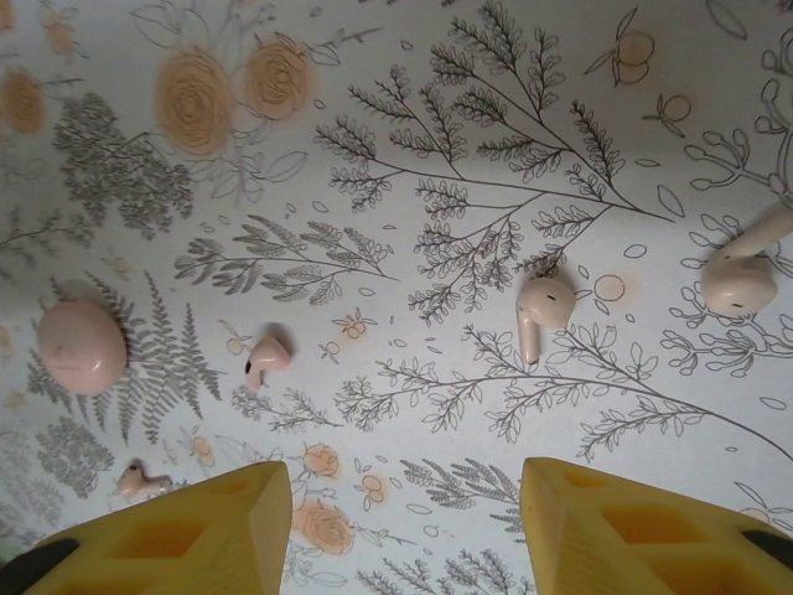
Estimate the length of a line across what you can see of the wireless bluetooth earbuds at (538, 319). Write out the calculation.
Real span ≈ 1.6 cm
Opposite edges: (515, 310), (561, 329)
Span in pixels = √((561 - 515)² + (329 - 310)²) = 50 px
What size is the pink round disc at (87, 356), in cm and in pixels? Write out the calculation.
Real span ≈ 4.8 cm
Opposite edges: (60, 302), (103, 389)
Span in pixels = √((103 - 60)² + (389 - 302)²) = 97 px
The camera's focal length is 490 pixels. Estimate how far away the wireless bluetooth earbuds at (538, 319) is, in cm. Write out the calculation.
Depth = focal length · real span / span in pixels = 490 · 1.6 / 50 = 15.7 cm
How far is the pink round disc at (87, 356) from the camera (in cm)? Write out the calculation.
Depth = focal length · real span / span in pixels = 490 · 4.8 / 97 = 24.2 cm
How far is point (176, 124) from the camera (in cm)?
20.1
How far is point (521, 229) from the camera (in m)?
0.160
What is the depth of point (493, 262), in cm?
16.6
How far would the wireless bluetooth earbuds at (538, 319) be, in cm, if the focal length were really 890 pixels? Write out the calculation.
Depth = focal length · real span / span in pixels = 890 · 1.6 / 50 = 28.5 cm
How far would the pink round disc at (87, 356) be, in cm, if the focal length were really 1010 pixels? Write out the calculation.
Depth = focal length · real span / span in pixels = 1010 · 4.8 / 97 = 50.0 cm
